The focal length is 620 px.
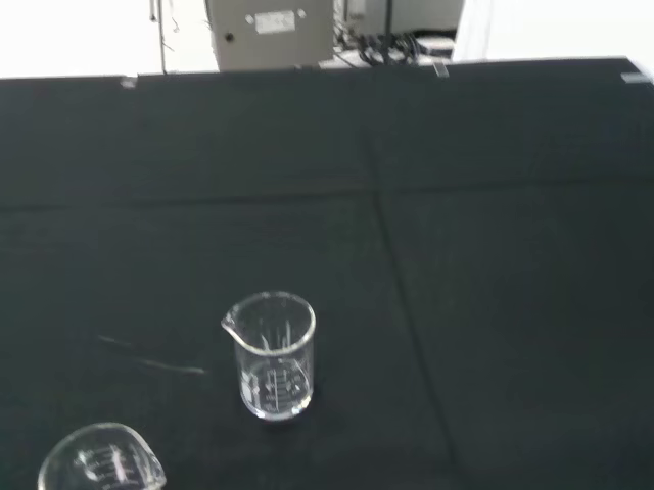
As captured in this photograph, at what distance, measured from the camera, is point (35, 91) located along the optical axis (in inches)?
37.31

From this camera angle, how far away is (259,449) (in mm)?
518

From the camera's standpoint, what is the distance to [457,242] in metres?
0.715

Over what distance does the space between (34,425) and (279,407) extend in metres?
0.208

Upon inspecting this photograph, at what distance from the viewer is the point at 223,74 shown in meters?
1.003

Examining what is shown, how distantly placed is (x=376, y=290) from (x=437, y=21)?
6.668 ft

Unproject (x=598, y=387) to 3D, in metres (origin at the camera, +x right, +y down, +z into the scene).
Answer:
(0.244, 0.129, 0.572)

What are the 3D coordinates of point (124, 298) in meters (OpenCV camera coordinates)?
(-0.209, 0.054, 0.640)

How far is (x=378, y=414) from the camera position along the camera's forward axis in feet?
1.787

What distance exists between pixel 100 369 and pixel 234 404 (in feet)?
0.431

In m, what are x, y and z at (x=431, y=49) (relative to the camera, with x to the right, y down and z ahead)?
(0.392, -0.758, 2.414)

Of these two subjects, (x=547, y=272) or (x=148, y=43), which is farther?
(x=148, y=43)

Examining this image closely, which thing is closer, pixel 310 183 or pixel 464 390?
pixel 464 390

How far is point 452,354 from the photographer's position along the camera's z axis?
595mm

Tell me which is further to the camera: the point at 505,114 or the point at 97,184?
the point at 505,114

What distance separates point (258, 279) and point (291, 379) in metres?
0.179

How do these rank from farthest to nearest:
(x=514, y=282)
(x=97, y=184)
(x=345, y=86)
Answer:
(x=345, y=86) > (x=97, y=184) > (x=514, y=282)

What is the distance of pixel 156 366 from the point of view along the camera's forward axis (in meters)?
0.578

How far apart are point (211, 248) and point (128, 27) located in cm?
221.1

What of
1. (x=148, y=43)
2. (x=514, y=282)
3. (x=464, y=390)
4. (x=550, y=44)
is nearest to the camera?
(x=464, y=390)

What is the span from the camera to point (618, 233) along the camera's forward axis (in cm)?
73.1

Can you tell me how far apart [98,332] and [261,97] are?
0.477 m

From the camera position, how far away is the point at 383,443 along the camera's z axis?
52.5 centimetres
